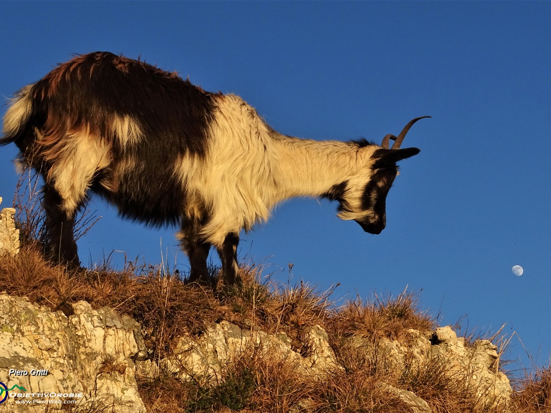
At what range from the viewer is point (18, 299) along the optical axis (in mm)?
10652

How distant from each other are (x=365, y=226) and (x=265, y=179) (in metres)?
2.97

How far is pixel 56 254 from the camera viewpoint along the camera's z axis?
12629 millimetres

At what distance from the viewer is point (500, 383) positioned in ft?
49.7

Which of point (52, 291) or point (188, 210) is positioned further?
point (188, 210)

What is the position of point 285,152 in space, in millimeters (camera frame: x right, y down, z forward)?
(123, -638, 16187)

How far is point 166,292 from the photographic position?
488 inches

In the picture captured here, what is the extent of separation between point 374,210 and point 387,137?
1.18 metres

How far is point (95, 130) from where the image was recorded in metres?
12.5

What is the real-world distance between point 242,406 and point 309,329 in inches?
104

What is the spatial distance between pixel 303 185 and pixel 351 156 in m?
0.90

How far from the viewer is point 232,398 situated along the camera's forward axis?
11409mm

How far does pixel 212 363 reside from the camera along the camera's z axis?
40.3 feet

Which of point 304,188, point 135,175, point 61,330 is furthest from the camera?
point 304,188

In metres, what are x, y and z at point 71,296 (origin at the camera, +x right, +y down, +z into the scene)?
(-1.68, 0.74, 11.27)

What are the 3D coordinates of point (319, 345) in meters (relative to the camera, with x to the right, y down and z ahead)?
(0.44, 1.39, 13.69)

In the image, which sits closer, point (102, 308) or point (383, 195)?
point (102, 308)

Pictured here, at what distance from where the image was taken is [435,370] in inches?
534

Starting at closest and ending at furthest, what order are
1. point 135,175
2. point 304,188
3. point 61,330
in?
point 61,330
point 135,175
point 304,188

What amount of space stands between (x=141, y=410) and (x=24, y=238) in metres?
3.17

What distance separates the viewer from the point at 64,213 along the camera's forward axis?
41.4 feet

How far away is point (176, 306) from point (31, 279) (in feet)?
5.68

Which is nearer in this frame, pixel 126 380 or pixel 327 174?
pixel 126 380
